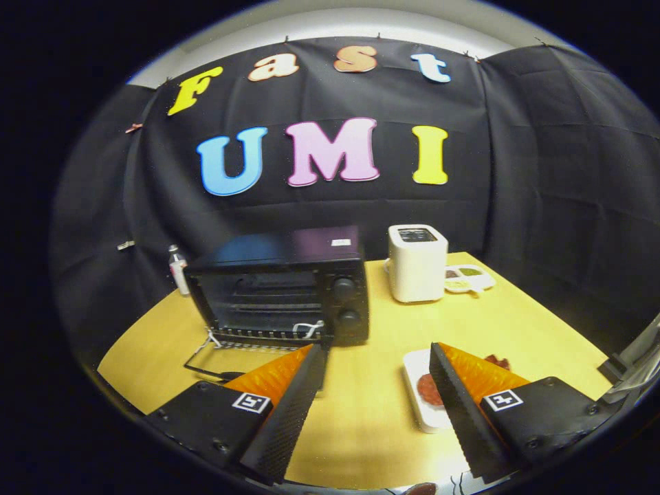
Quick check: how far is the surface at <466, 213> from the white plate at pixel <421, 396>, in centimetres? Format: JSON Answer: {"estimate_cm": 98.7}
Can you tell me which is farther away, the white plate at pixel <421, 396> or the black toaster oven at pixel <284, 285>? Format: JSON Answer: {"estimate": "black toaster oven"}
Estimate the camera's range to the yellow table at pixel <367, 413>. Use centimetres. Format: JSON Answer: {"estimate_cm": 21.7}
How far is the black toaster oven at pixel <284, 285> to the yellow table at pixel <367, 413>, in centimetres? Format: JSON Answer: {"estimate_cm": 37.0}
How much farther off is the surface at <469, 163> than the surface at <531, 317>, in centimetres? Format: JSON Answer: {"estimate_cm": 54.3}
please estimate depth for the white pop-up toaster at pixel <416, 263>
Use centimetres. Format: JSON Answer: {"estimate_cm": 44.3}
From where this photo was taken, how far away is the surface at <522, 210>, in centimetres? Format: JSON Answer: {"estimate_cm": 72.2}
